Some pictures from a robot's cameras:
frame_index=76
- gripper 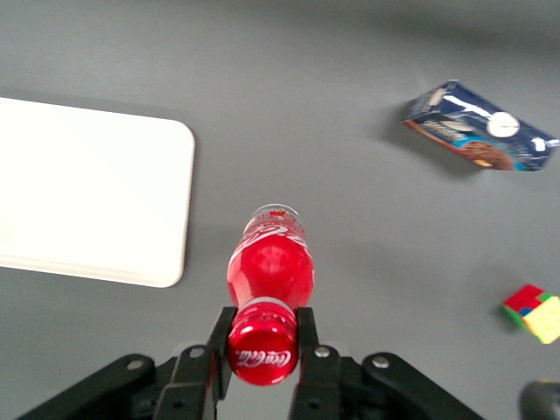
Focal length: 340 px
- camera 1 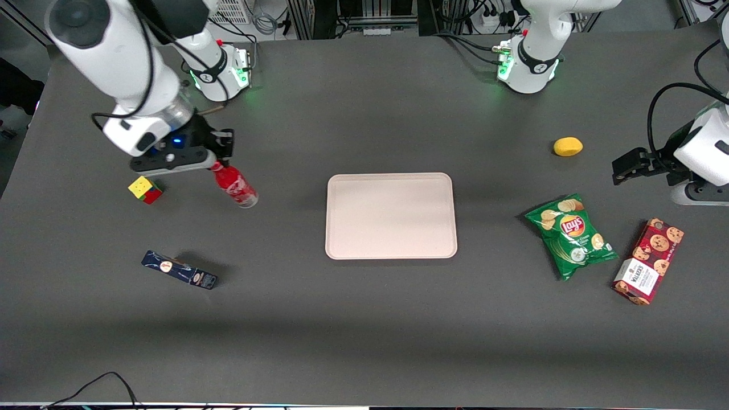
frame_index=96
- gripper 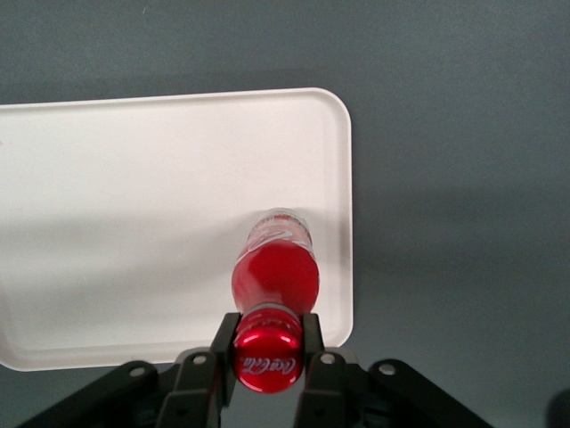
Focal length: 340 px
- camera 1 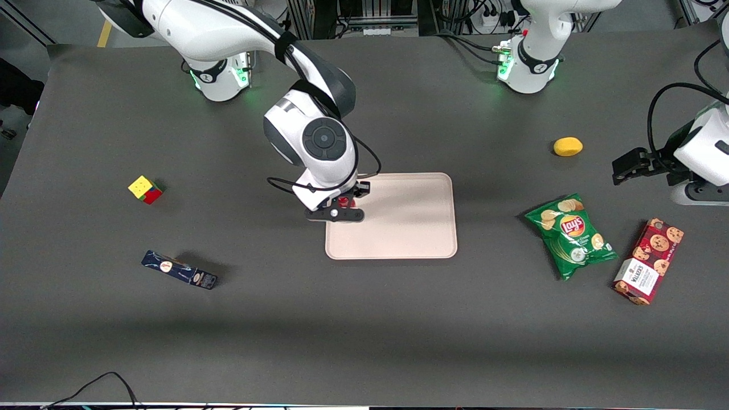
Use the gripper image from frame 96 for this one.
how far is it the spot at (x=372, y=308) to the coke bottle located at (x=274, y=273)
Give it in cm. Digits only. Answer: 22.1
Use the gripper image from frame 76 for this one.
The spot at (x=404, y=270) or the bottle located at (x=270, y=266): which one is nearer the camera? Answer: bottle located at (x=270, y=266)
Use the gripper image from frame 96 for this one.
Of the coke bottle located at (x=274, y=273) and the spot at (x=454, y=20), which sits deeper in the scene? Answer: spot at (x=454, y=20)
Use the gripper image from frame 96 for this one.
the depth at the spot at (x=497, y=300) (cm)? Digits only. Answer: 36.8
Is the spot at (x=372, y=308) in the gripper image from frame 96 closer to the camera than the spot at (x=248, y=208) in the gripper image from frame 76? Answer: yes
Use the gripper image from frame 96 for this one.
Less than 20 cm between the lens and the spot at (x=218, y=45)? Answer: no
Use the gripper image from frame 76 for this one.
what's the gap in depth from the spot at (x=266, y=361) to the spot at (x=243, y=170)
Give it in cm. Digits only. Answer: 40.4
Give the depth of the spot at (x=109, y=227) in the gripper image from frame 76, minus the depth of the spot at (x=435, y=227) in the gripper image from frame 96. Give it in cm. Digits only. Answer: 19.5
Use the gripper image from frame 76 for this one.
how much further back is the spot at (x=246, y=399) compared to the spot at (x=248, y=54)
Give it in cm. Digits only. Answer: 7.7
